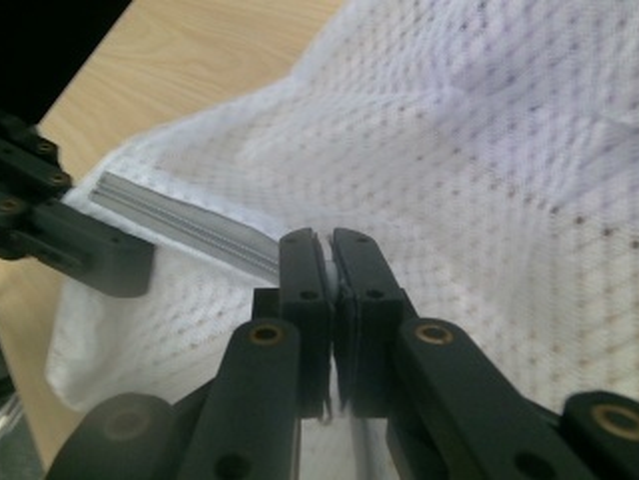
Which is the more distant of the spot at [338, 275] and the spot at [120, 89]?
the spot at [120, 89]

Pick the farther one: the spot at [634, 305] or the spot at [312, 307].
the spot at [634, 305]

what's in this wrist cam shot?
A dark two-finger gripper is closed over a white mesh fabric item with a grey zipper on a wooden surface, with part of another dark gripper at the left.

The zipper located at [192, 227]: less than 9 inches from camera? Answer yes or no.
yes

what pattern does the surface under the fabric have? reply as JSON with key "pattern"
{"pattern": "wood grain"}

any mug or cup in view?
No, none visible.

